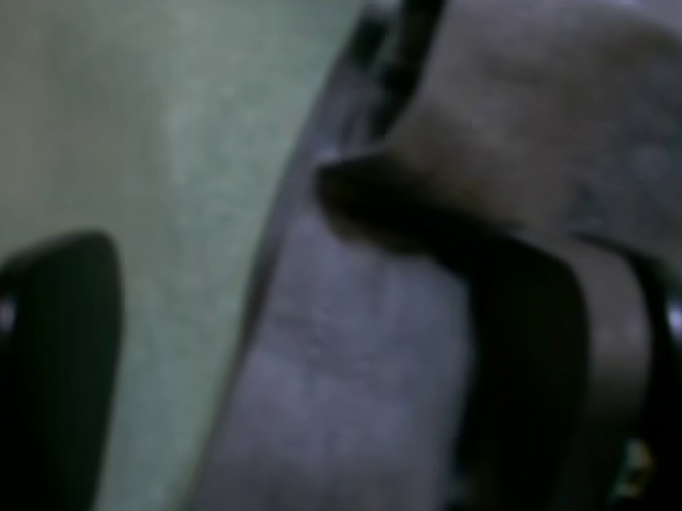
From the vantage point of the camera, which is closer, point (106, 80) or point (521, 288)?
point (521, 288)

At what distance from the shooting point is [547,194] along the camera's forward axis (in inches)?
4.25

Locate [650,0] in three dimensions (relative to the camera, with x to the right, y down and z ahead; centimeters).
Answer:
(5.0, -4.1, 12.5)

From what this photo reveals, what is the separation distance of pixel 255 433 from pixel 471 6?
65mm

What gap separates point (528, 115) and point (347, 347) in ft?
0.13

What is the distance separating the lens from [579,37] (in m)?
0.10

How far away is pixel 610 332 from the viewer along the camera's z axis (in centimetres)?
7.9

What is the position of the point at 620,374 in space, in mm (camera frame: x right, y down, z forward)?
(29, 13, 78)

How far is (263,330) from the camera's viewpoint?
0.11 metres

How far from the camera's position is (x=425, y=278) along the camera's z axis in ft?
0.35

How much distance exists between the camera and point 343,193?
10.9cm

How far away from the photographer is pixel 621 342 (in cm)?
7.9

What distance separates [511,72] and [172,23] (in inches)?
2.18

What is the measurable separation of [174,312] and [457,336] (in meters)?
0.04

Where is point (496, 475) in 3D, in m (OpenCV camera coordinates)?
(0.021, 0.031, 0.100)

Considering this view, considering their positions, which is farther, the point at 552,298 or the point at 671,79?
the point at 671,79

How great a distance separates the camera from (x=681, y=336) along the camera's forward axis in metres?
0.08

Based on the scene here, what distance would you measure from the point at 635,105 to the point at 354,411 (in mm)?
59

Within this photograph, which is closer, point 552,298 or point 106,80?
point 552,298

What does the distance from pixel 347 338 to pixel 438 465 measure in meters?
0.02

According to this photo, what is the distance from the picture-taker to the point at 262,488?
0.326 feet
